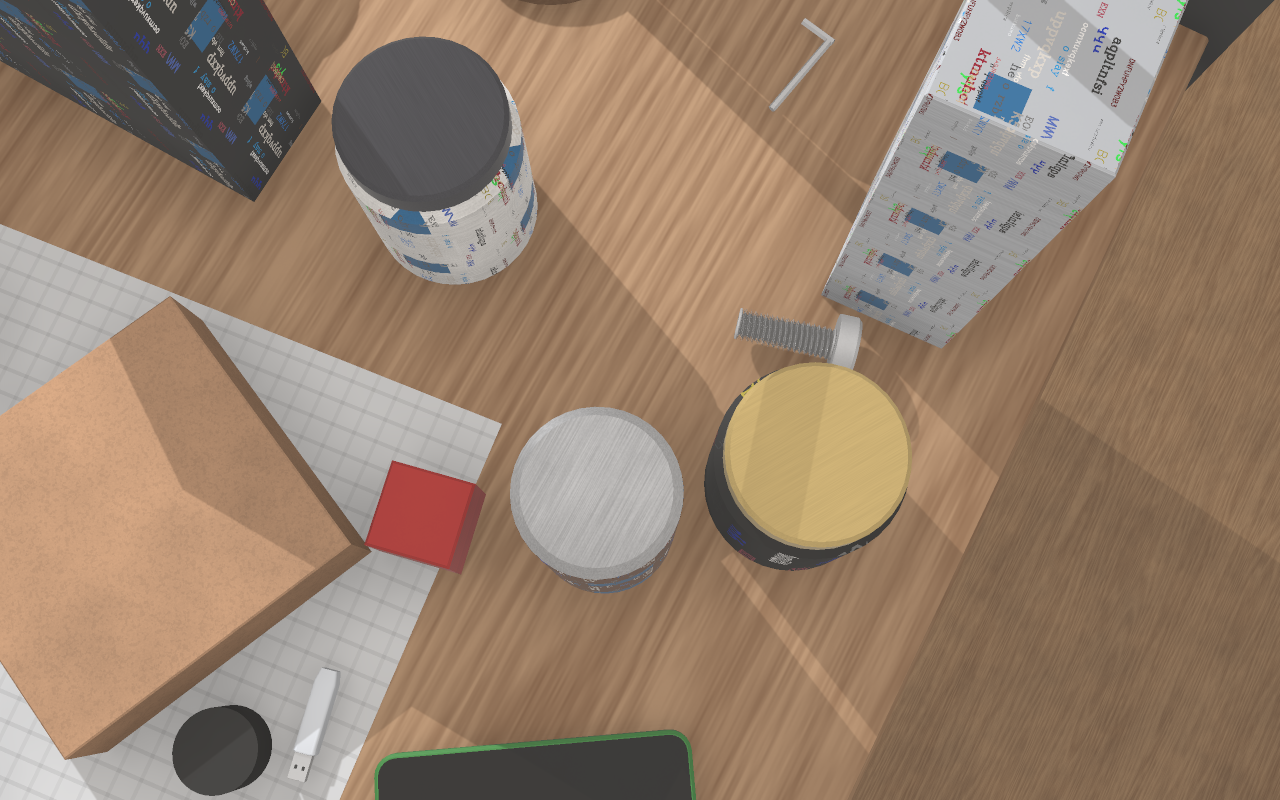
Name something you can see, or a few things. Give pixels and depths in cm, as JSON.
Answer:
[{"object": "box", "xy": [999, 154], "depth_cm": 39.3}, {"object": "jar", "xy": [436, 158], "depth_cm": 49.1}]

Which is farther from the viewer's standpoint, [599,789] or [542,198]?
[542,198]

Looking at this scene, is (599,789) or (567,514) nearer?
(567,514)

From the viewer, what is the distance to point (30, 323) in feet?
1.939

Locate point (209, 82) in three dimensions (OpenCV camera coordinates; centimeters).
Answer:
(-18.4, -13.6, 51.3)

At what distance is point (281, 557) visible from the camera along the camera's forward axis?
525mm

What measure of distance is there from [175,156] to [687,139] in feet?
0.845

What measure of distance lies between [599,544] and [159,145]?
325mm

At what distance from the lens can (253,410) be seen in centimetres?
53.9

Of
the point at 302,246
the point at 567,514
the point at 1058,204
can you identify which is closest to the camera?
the point at 1058,204

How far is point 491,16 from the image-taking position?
2.051 ft

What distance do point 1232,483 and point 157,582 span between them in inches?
41.82

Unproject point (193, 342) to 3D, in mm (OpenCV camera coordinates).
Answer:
(-202, -26, 545)

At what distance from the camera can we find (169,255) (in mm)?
599

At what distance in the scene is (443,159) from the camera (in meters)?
0.491

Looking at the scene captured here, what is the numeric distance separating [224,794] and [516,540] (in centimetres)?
17.4

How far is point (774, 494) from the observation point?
47.5 centimetres

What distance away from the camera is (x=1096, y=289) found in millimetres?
1254
